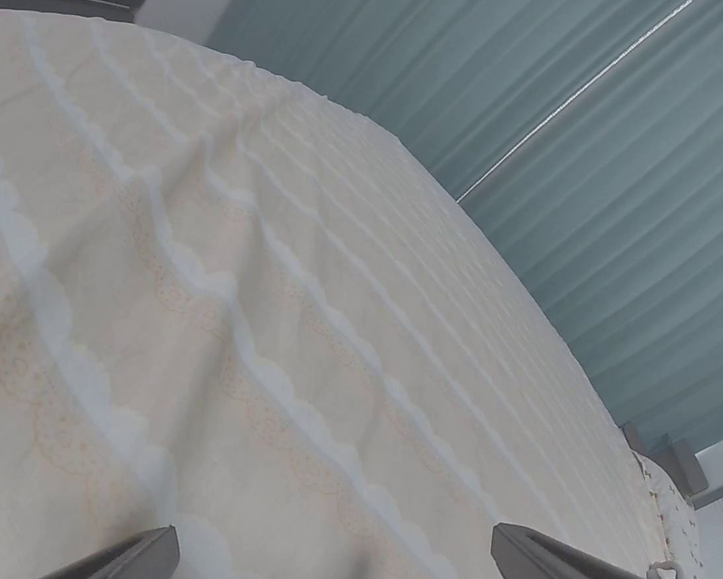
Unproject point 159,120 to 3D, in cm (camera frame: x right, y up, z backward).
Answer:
(-15.8, 14.4, -24.6)

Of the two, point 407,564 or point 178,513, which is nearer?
point 178,513

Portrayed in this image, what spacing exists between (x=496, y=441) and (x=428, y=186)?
78.3cm

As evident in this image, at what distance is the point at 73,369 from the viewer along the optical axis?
0.309ft

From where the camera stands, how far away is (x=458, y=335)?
1.218 ft

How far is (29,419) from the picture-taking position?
7.4 cm

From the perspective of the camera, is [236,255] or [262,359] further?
[236,255]

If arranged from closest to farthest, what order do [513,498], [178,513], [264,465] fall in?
[178,513] → [264,465] → [513,498]

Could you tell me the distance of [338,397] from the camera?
0.180 meters

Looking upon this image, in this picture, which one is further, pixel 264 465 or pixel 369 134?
pixel 369 134

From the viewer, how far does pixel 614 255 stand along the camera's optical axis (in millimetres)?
1293

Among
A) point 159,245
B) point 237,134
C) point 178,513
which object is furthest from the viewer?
point 237,134

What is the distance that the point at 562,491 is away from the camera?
0.329 metres

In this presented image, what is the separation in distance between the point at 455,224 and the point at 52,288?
825mm

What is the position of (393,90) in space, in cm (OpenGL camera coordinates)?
(15.0, 89.3, -148.0)

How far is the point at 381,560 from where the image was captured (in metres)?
0.127

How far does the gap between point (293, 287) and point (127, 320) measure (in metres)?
0.109

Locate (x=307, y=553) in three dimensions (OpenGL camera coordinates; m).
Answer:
(-0.020, -0.102, -0.108)

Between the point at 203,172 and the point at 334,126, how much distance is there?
0.490 metres

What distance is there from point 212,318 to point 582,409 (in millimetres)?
833

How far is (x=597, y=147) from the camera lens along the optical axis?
4.055ft

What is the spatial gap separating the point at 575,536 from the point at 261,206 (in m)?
0.458

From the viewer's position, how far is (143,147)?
208mm
